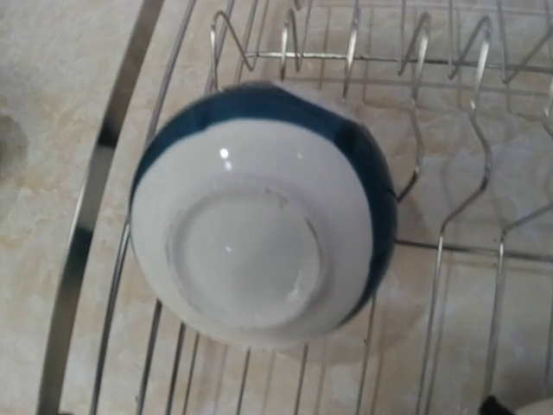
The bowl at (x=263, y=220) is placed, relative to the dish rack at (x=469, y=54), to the left in this shot.
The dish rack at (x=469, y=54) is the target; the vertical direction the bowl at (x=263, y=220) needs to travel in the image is up.
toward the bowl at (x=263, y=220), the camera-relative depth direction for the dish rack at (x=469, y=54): closer
